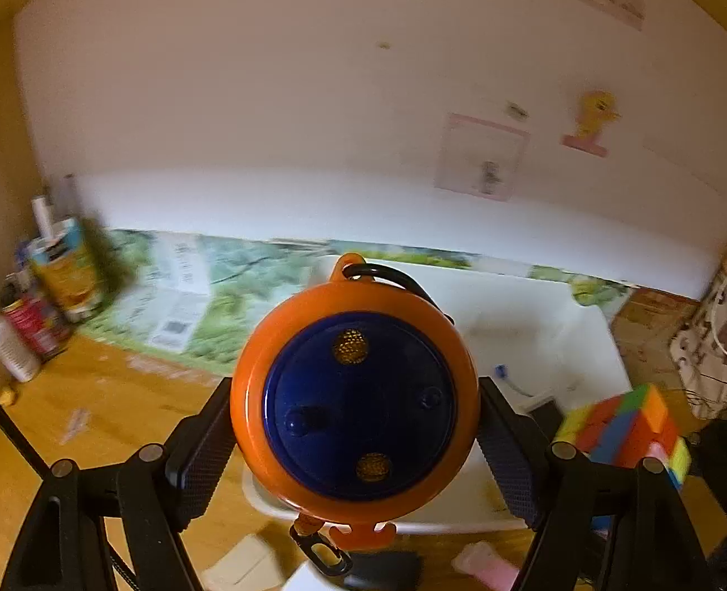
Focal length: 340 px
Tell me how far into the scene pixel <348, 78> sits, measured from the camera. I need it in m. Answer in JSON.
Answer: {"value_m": 0.230}
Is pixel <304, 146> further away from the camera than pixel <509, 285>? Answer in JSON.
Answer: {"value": false}
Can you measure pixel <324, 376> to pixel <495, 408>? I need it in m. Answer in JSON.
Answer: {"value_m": 0.050}
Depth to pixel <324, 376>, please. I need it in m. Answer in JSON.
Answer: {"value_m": 0.086}
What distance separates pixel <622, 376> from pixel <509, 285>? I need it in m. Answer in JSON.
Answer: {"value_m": 0.154}
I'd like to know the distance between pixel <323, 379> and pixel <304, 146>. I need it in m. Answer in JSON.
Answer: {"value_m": 0.242}
